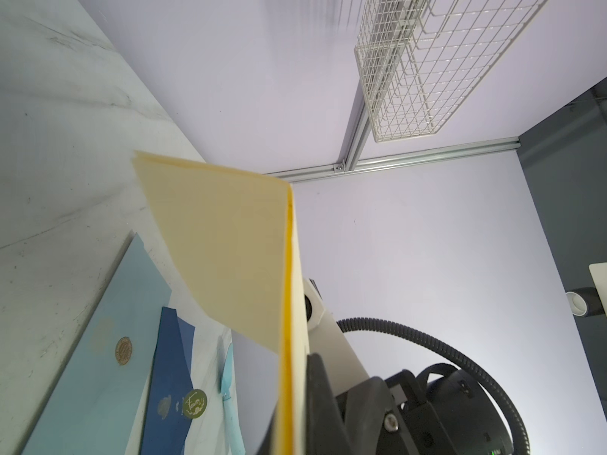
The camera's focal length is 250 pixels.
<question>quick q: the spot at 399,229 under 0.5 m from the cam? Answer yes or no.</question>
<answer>no</answer>
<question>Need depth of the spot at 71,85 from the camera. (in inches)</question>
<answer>9.9</answer>
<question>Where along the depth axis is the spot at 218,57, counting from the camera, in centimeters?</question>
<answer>38.4</answer>
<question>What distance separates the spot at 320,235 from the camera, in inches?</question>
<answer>30.2</answer>
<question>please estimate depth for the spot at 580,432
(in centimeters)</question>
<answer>66.6</answer>
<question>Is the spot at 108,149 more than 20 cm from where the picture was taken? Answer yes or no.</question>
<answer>yes</answer>
